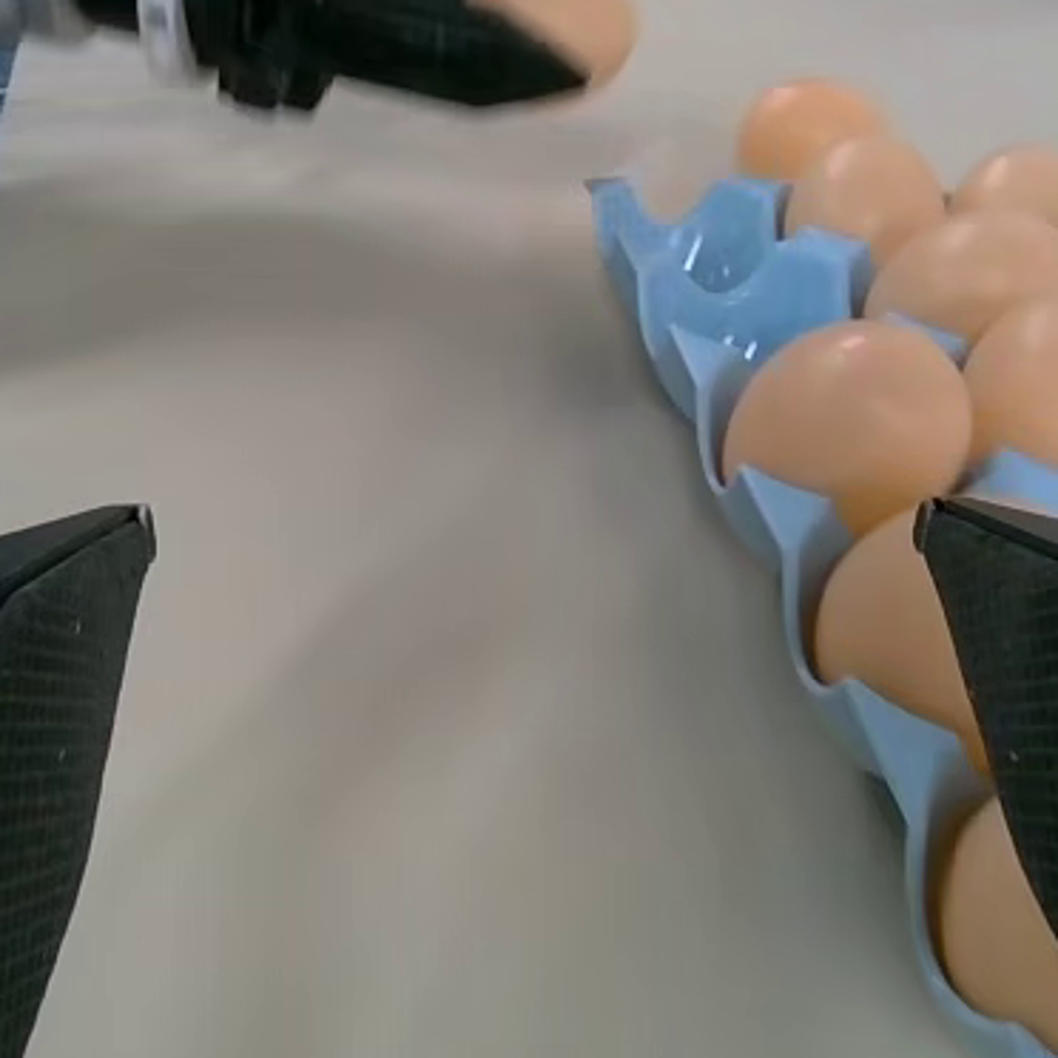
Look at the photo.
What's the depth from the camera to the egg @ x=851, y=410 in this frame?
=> about 20.3 cm
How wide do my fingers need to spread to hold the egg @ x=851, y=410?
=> about 4.1 cm
